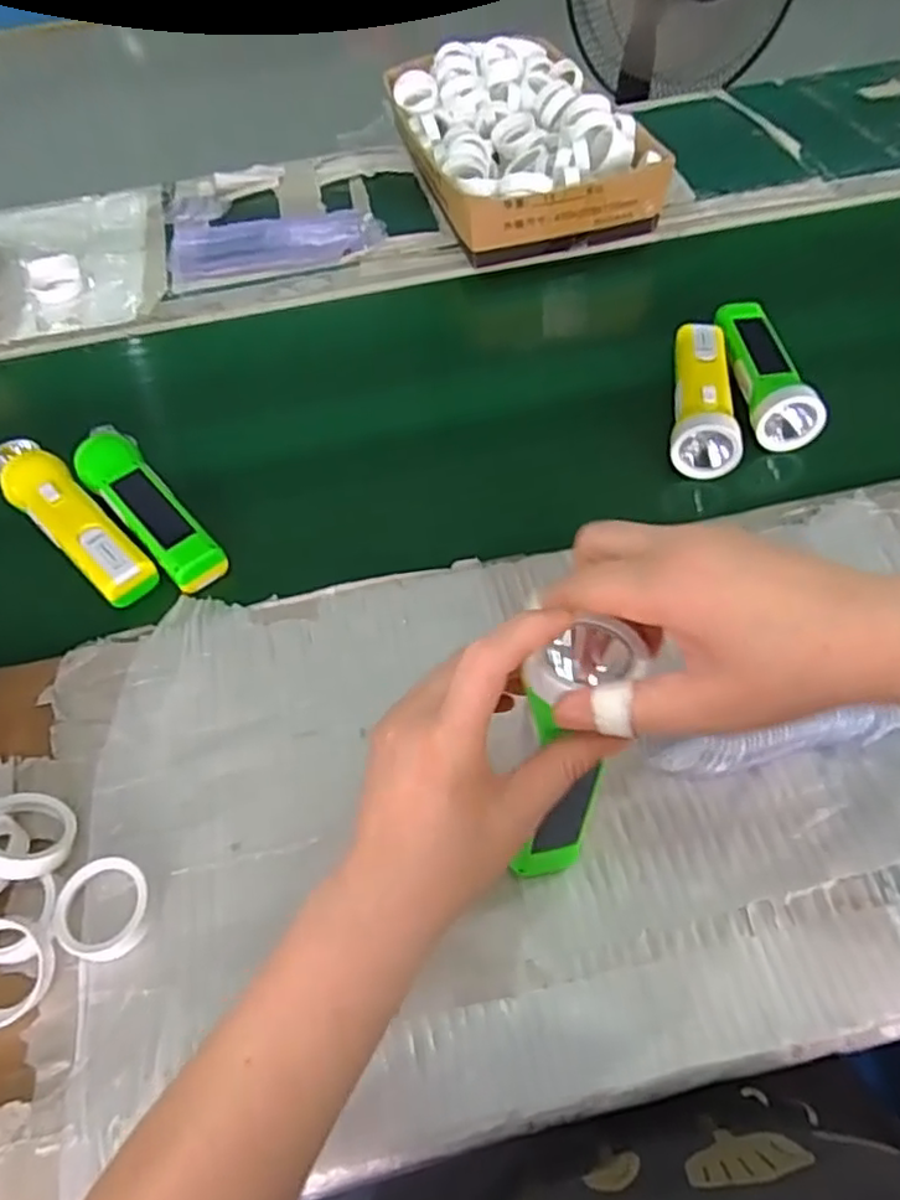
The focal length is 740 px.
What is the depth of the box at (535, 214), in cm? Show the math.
Edge pixels: (383, 79), (674, 174)
True span ≈ 32.3 cm
Span in the image = √((674 − 383)² + (174 − 79)²) = 306 px
Depth = focal length × true span / span in the image = 740 × 32.3 / 306 = 78.1 cm
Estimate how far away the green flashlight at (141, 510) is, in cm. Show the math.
Edge pixels: (88, 434), (210, 585)
True span ≈ 15.4 cm
Span in the image = √((210 − 88)² + (585 − 434)²) = 194 px
Depth = focal length × true span / span in the image = 740 × 15.4 / 194 = 58.7 cm
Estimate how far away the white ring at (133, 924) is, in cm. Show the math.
Edge pixels: (102, 858), (101, 963)
True span ≈ 6.0 cm
Span in the image = √((102 − 101)² + (963 − 858)²) = 105 px
Depth = focal length × true span / span in the image = 740 × 6.0 / 105 = 42.3 cm
